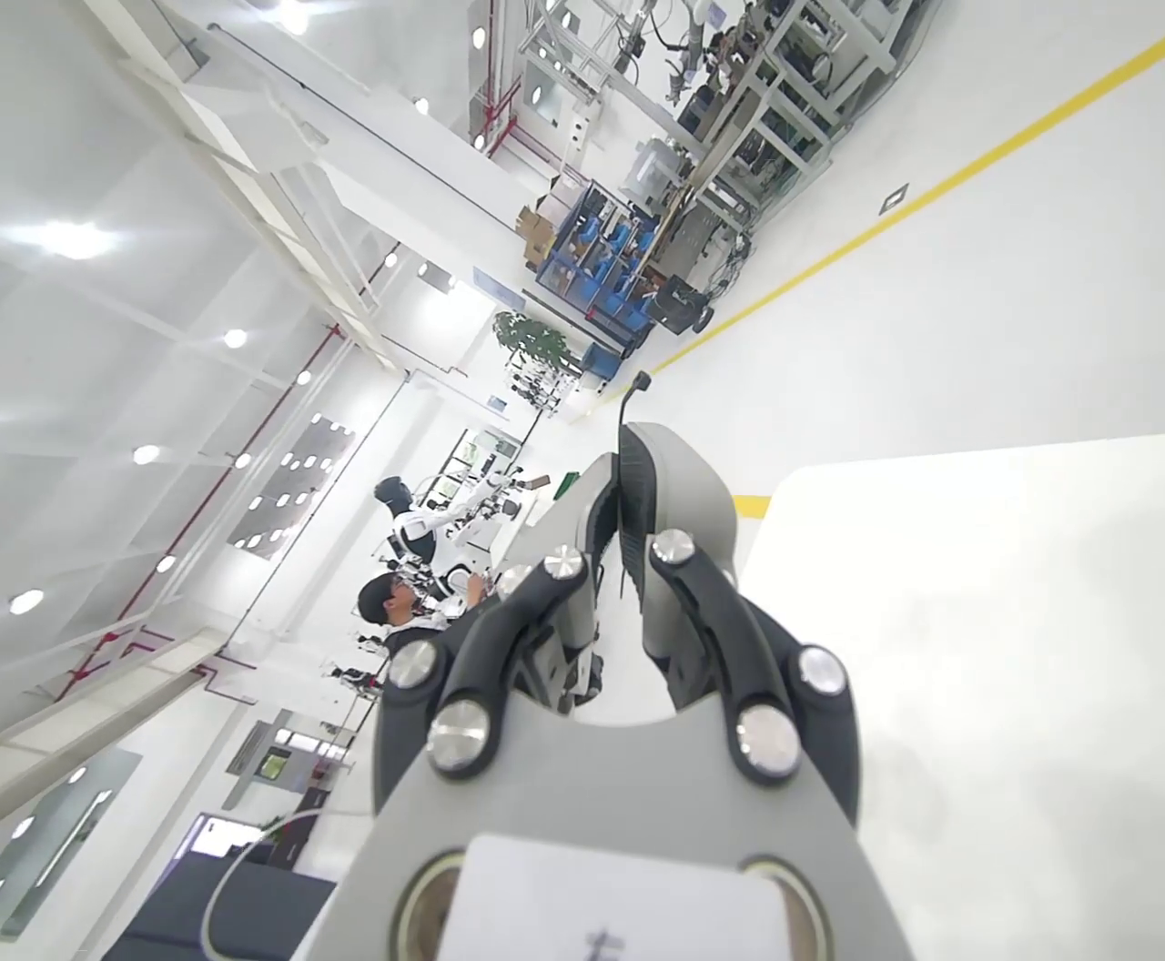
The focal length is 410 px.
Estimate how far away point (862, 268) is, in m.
1.939
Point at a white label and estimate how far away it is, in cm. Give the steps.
Location: (528, 899)
Opposite edges: (454, 898), (781, 898)
Apparent span = 781 - 454 = 327 px
Real span ~ 3.7 cm
Depth = focal length * real span / apparent span = 410 * 3.7 / 327 = 4.6 cm
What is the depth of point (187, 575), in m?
5.583
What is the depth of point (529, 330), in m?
5.717
